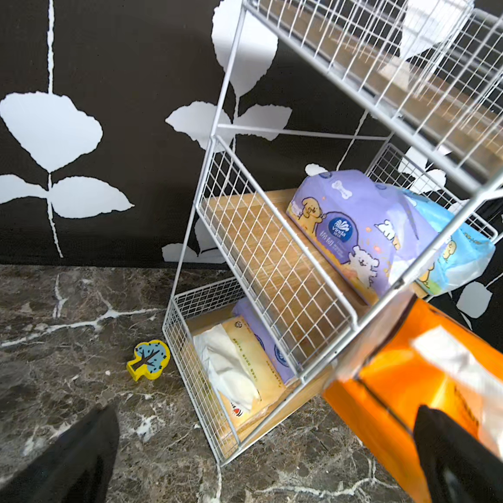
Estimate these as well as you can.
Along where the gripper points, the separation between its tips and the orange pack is 3.0 in.
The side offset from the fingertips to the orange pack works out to 2.8 in right.
